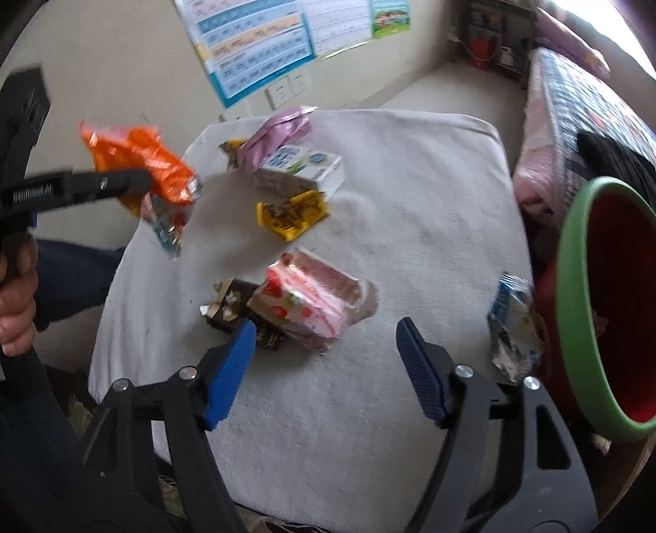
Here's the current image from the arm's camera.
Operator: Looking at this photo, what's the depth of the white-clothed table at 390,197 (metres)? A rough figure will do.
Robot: The depth is 0.27 metres.
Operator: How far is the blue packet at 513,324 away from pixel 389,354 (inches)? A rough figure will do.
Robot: The distance is about 4 inches.
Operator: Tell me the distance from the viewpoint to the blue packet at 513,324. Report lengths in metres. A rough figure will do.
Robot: Looks like 0.15 metres.
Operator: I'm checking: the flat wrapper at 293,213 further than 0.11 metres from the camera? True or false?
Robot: True.
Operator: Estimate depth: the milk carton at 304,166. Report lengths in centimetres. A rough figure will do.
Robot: Looks like 26 centimetres.
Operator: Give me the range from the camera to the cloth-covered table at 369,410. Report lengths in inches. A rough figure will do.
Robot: 7 inches from the camera.
